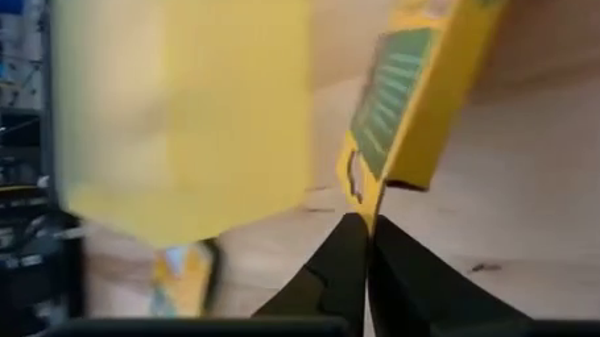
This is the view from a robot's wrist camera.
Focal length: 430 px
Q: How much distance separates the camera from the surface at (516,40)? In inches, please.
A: 5 in
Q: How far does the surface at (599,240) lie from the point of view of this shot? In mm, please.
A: 106 mm
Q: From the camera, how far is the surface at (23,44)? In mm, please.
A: 4844 mm
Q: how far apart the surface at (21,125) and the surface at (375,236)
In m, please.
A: 4.34 m
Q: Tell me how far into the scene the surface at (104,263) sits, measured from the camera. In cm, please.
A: 46 cm
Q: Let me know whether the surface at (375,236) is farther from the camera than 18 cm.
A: No
